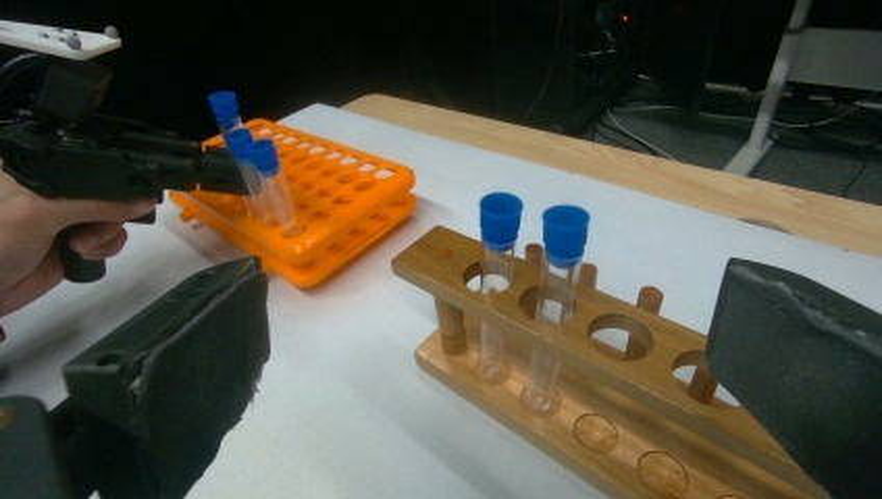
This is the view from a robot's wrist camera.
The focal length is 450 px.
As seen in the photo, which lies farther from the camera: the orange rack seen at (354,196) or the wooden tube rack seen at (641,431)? orange rack
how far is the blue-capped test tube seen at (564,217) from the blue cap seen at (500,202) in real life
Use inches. 1.0
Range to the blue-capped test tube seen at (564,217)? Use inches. 6.3
